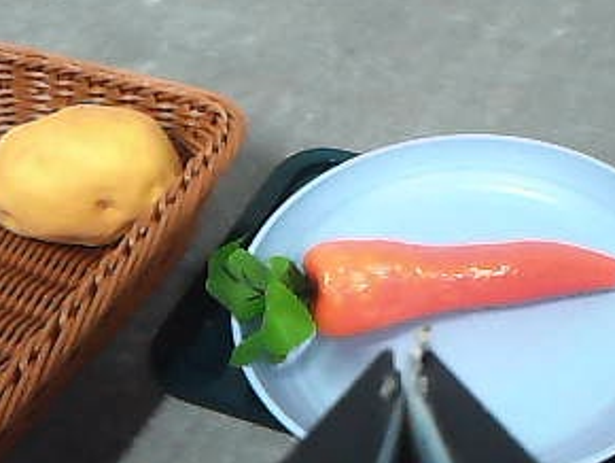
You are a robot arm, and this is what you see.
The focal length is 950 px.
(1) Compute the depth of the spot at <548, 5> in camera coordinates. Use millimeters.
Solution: The depth is 590 millimeters.
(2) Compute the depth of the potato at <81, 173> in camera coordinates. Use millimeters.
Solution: The depth is 428 millimeters.
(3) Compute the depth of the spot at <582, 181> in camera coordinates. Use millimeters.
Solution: The depth is 437 millimeters.
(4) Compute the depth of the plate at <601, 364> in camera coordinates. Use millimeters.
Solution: The depth is 384 millimeters.
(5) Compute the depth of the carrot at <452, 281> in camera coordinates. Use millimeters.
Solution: The depth is 396 millimeters.
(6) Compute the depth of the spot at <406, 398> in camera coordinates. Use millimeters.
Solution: The depth is 112 millimeters.
